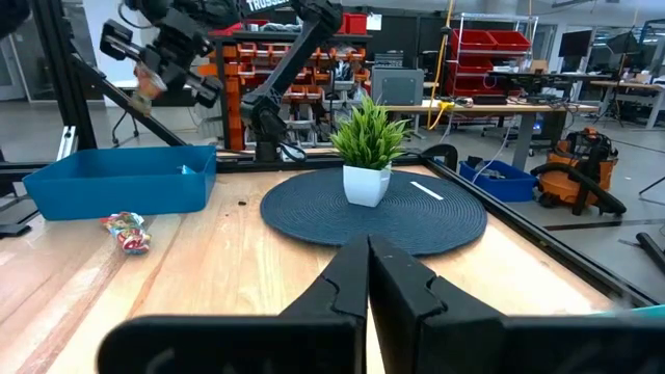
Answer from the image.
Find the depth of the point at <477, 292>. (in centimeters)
approximately 36.7 centimeters

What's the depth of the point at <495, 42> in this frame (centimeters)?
approximately 458.4 centimeters

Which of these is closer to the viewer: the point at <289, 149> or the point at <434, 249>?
the point at <434, 249>

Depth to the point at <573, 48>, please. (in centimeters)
approximately 354.6 centimeters

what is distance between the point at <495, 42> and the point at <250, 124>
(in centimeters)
approximately 491.1 centimeters

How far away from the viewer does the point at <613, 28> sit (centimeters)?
approximately 462.9 centimeters

